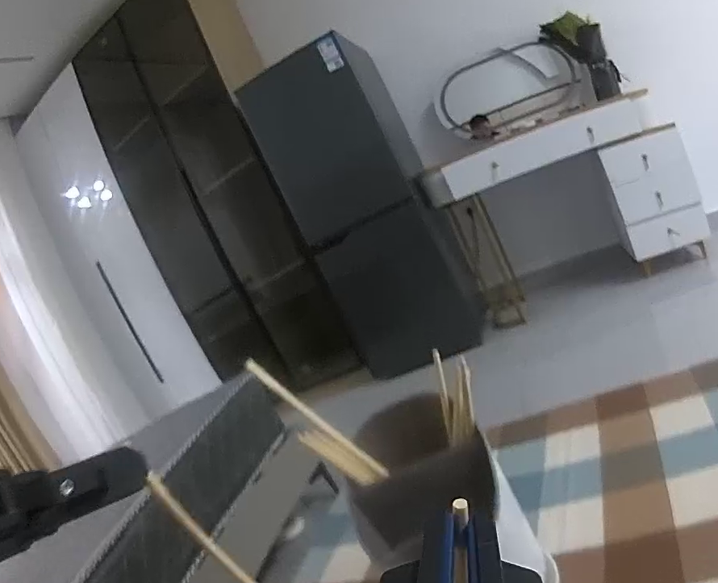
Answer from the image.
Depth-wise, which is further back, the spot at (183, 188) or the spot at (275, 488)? The spot at (183, 188)
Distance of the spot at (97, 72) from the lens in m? 2.17 m
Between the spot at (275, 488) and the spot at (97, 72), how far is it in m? 2.29 m
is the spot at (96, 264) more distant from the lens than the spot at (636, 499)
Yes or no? Yes
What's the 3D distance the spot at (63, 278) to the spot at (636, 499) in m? 3.00 m
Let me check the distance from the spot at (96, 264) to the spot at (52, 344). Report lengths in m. 0.53 m
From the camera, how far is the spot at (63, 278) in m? 2.57 m
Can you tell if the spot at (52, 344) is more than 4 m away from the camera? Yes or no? No
